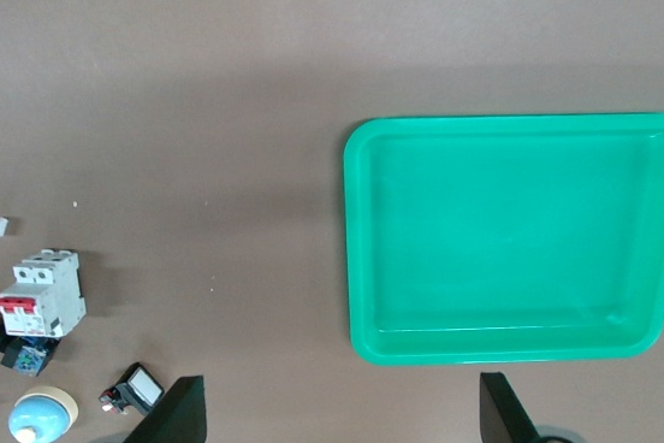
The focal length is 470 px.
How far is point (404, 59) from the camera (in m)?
0.417
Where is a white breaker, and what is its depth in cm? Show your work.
Position in the image: (42, 306)
Edge pixels: (33, 256), (46, 335)
Size in the image = sqrt((46 - 33)^2 + (335 - 256)^2) = 80 px
Physical size: about 7.9 cm
Distance = focal length * physical size / size in the image = 470 * 7.9 / 80 = 46.4 cm
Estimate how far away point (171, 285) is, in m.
0.491
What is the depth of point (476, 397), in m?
0.548
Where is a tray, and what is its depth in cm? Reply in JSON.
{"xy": [510, 237], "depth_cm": 47.9}
